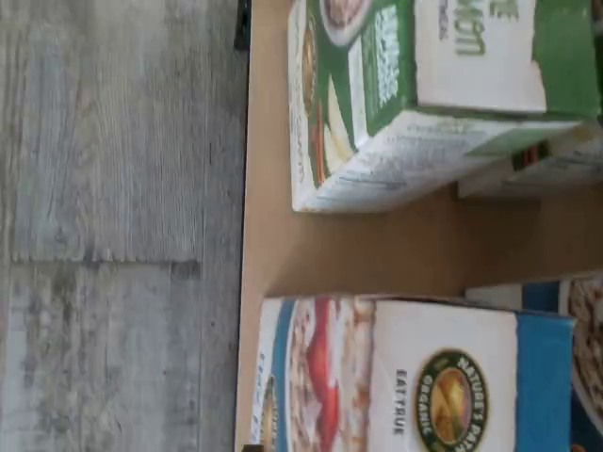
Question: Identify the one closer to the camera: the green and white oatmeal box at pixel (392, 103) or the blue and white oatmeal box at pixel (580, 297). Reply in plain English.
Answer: The green and white oatmeal box is nearer the lens.

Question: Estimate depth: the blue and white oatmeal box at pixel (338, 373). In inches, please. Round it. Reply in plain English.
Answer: 7 inches, roughly.

